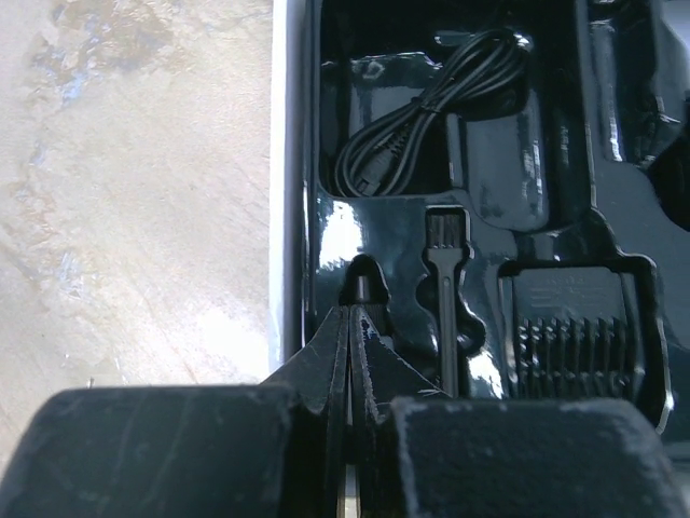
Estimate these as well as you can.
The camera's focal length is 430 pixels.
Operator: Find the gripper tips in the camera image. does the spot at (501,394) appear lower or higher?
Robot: lower
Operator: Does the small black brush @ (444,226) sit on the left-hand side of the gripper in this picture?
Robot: no
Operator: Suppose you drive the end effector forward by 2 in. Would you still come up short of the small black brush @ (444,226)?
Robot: no
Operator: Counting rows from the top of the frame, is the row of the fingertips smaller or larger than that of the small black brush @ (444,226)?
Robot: larger
